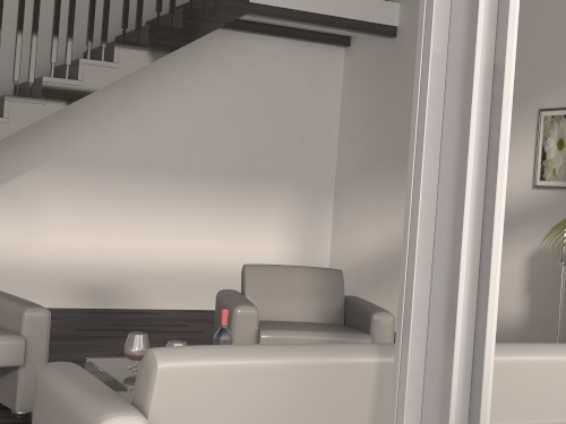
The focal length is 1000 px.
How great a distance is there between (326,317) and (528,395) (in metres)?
2.87

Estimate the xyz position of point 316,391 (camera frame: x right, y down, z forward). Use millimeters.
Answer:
(103, 550, 3083)

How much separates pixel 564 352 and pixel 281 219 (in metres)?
6.51

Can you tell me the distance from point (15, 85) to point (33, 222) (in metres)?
1.52

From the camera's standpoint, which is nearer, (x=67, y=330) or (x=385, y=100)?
(x=67, y=330)

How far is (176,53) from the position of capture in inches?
368

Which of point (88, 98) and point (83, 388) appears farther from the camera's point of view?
point (88, 98)

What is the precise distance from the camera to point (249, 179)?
383 inches

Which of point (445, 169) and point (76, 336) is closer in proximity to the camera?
point (445, 169)

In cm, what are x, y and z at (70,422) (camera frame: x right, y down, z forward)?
(-63, 62, 300)

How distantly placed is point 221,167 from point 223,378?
22.2ft

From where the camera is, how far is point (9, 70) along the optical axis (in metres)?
8.72

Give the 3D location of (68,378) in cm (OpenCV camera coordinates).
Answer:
(-68, 53, 322)

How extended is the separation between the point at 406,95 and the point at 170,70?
2.21m

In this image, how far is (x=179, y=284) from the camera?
374 inches

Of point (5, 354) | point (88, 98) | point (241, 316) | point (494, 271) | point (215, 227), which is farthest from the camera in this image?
point (215, 227)

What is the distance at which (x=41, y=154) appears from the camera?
888 centimetres

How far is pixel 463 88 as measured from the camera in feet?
8.67

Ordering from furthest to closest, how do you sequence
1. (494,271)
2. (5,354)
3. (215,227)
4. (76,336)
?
(215,227) > (76,336) > (5,354) > (494,271)

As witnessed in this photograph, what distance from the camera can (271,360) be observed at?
9.78ft

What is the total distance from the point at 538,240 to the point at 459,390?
4809mm

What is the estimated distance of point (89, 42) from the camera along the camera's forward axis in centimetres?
801

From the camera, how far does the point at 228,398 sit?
9.72 ft
